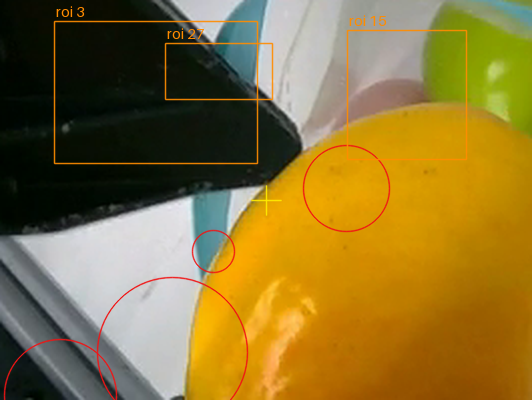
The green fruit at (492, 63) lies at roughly 27cm from the camera.
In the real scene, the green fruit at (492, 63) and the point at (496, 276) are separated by 18cm, point to point.
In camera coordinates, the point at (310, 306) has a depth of 11cm.
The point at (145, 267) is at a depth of 45cm.
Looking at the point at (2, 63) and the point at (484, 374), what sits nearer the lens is the point at (484, 374).
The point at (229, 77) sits 19cm from the camera.
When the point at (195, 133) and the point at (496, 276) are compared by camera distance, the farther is the point at (195, 133).
